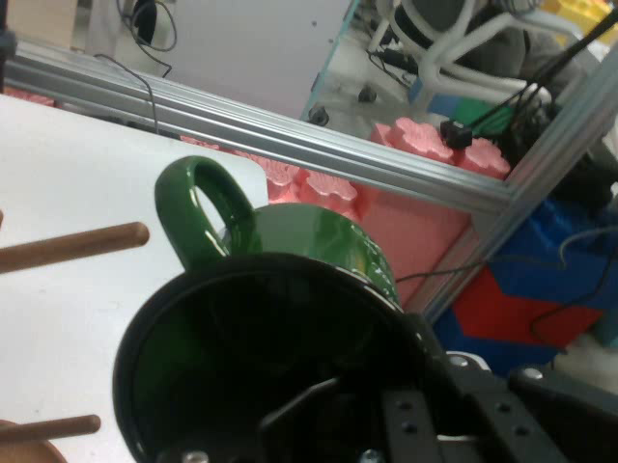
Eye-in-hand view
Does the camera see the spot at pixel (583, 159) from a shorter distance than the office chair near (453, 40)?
yes
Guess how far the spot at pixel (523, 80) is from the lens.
In this image, the depth of the spot at pixel (523, 80) is roughly 1.9 m.
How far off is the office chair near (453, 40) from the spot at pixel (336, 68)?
The office chair near (453, 40) lies at a distance from the spot at pixel (336, 68) of about 1.0 m.
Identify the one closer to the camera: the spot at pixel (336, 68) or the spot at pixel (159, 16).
Between the spot at pixel (336, 68) and the spot at pixel (159, 16), the one that comes first in depth is the spot at pixel (159, 16).
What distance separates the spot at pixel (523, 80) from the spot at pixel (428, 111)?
The real-world distance between the spot at pixel (523, 80) and the spot at pixel (428, 111) is approximately 0.5 m.
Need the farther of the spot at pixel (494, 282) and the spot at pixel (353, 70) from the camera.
Depth comparison of the spot at pixel (494, 282) and the spot at pixel (353, 70): the farther is the spot at pixel (353, 70).
